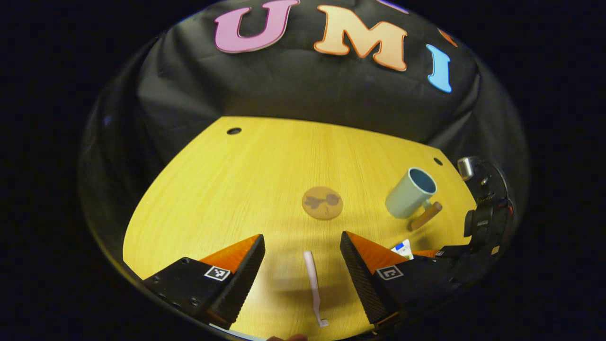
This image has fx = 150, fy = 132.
To pick up the round coaster, how wide is it across?
Around 85 millimeters across.

distance from camera to the wooden handle near 419,221?
It's roughly 222 millimeters from the lens.

Range to the round coaster?
It's about 297 millimeters away.

Based on this photo, what's the distance between the round coaster near 323,201 and the wooden handle near 419,221?
About 212 millimeters, straight-line.

